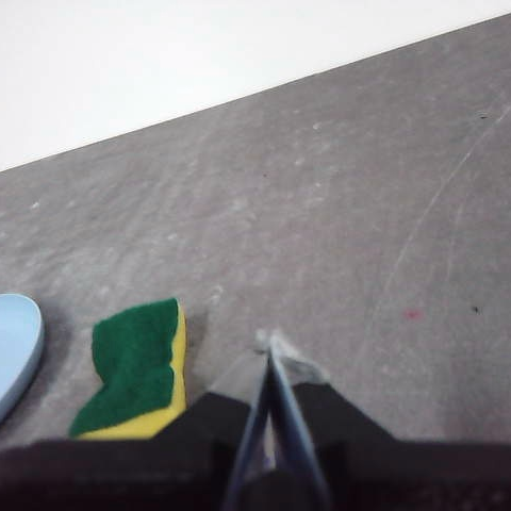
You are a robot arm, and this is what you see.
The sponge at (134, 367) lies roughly 0.199 meters from the fingertips.
